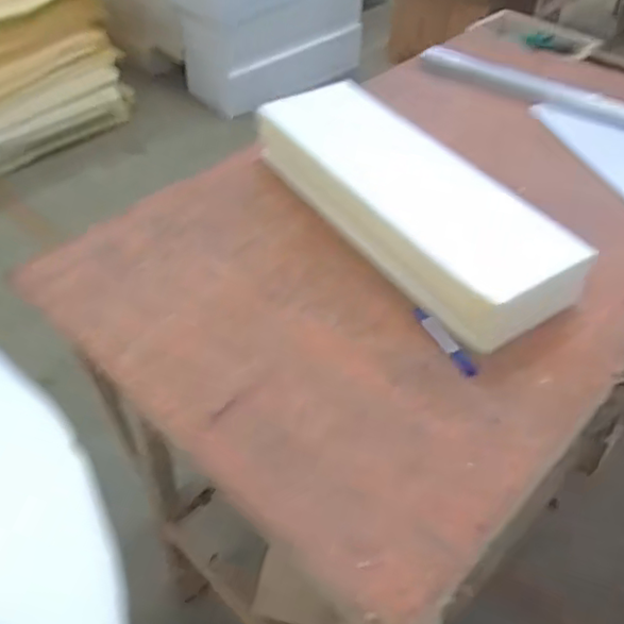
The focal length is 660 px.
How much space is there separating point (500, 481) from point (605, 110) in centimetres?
85.8

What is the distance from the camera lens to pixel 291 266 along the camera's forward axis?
0.974m

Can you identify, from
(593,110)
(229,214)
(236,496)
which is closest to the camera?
(236,496)

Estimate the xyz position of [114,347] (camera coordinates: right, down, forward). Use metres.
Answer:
(-0.262, 0.046, 0.869)

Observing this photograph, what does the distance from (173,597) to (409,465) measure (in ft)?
2.519

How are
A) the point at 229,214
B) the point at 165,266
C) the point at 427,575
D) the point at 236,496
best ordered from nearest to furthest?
the point at 427,575 < the point at 236,496 < the point at 165,266 < the point at 229,214

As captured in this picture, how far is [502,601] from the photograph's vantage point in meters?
1.199

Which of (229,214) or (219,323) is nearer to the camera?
(219,323)

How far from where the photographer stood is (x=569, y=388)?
2.702 feet

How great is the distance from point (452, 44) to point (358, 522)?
1427 millimetres

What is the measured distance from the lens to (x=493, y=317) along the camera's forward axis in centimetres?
82.9

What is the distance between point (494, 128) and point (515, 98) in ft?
0.285

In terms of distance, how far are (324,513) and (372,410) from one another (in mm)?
141

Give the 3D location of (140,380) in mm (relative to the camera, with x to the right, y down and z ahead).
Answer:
(-217, 86, 833)

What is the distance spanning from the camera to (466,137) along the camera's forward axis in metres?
1.280

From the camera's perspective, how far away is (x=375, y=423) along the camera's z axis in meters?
0.795

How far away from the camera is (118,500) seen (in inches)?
48.92

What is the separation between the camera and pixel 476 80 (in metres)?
1.327

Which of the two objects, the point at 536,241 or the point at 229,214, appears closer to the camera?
the point at 536,241

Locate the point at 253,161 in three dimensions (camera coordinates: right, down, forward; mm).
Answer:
(-108, -279, 1211)

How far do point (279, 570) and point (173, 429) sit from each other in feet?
1.177

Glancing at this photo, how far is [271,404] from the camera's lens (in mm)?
817

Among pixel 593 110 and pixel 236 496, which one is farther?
pixel 593 110
